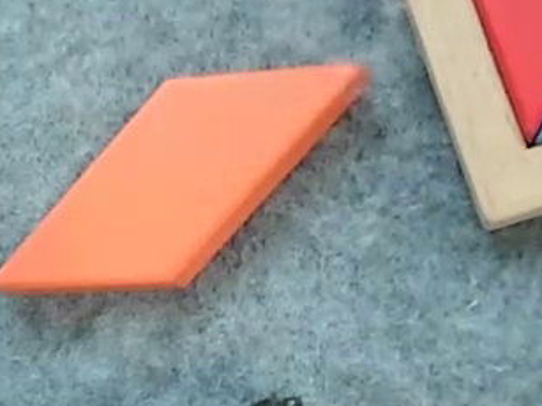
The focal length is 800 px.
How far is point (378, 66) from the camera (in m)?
0.137
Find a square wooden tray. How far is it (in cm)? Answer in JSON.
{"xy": [447, 41], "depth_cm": 12.6}
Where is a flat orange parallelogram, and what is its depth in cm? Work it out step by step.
Pixel: (175, 179)
Endpoints: (122, 128), (237, 231)
Size in the image = √((237 - 122)² + (231 - 128)²) = 154 px
Physical size ≈ 2.6 cm
Distance = focal length × physical size / size in the image = 800 × 2.6 / 154 = 13.5 cm
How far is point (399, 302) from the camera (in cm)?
13.3
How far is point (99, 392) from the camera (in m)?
0.141
